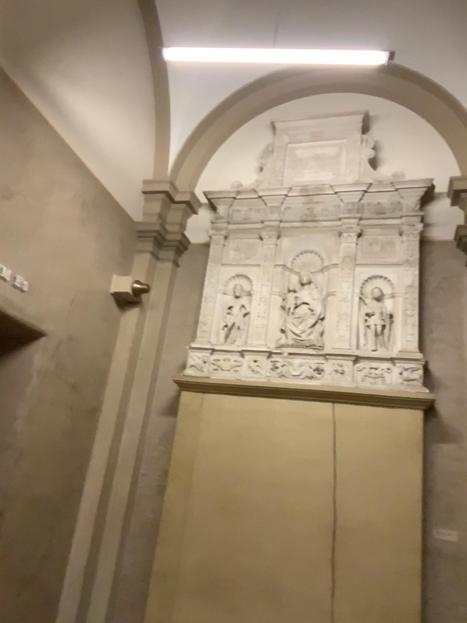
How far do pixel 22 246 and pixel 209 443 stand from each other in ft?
7.51

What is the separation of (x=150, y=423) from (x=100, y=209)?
2082 millimetres

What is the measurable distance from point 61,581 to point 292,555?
6.34ft

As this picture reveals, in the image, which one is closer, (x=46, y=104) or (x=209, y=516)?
(x=46, y=104)

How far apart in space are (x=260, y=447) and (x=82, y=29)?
3.92m

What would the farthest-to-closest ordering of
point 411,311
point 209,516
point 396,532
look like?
point 411,311
point 209,516
point 396,532

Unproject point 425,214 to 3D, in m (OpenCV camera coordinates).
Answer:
(1.78, -0.89, 4.78)

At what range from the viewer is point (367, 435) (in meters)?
4.27

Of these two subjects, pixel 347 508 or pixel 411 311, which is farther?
pixel 411 311

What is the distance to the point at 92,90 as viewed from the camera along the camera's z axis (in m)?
4.59

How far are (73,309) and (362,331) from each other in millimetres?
2566

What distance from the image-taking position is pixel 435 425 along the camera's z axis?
4246 millimetres

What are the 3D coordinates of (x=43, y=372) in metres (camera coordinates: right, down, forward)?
(-1.51, 0.50, 4.08)

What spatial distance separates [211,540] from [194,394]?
1.25m

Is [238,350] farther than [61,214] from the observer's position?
Yes

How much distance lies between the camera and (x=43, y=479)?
4094mm

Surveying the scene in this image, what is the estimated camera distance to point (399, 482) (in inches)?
161

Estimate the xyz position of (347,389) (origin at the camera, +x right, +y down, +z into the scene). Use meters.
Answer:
(0.97, 0.68, 4.38)

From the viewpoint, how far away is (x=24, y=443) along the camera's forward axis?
154 inches

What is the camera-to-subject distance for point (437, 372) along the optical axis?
14.3 ft

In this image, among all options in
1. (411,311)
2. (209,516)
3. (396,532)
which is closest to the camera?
(396,532)

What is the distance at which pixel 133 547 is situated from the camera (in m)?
4.53

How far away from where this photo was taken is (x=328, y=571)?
3980mm
